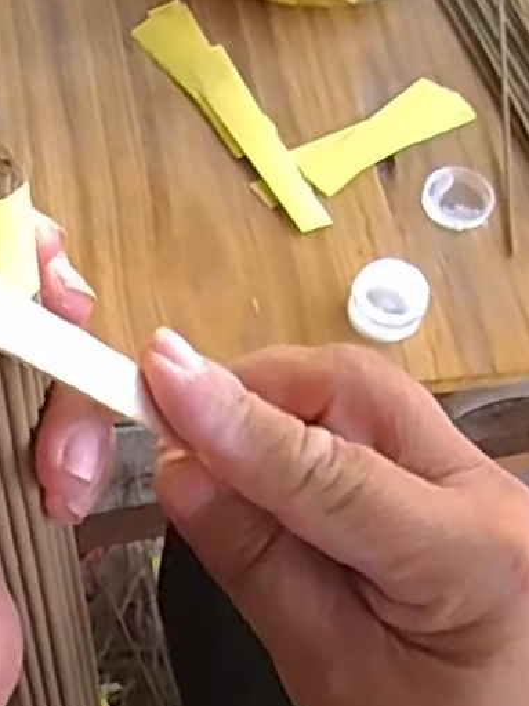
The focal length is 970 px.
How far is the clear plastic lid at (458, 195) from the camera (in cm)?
53.9
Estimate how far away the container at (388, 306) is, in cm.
49.0
